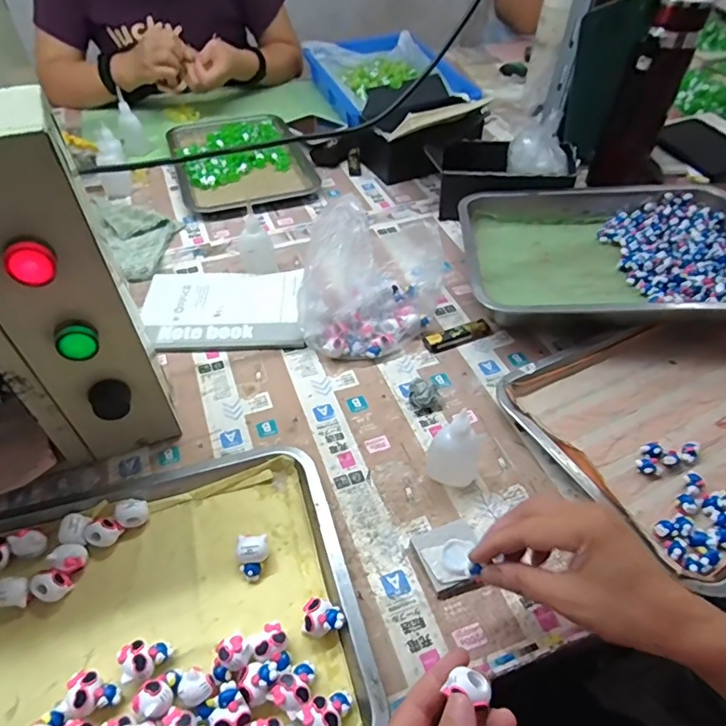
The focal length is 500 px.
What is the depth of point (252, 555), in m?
0.391
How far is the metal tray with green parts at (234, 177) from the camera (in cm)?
85.4
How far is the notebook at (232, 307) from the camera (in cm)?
61.0
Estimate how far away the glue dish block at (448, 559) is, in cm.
40.9
